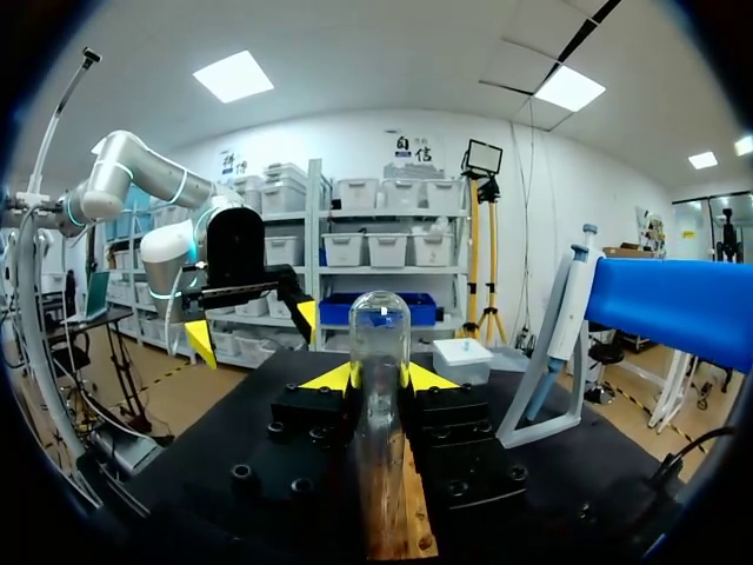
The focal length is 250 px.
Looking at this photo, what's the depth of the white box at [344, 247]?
1.7 meters.
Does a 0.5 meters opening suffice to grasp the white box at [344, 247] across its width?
Yes.
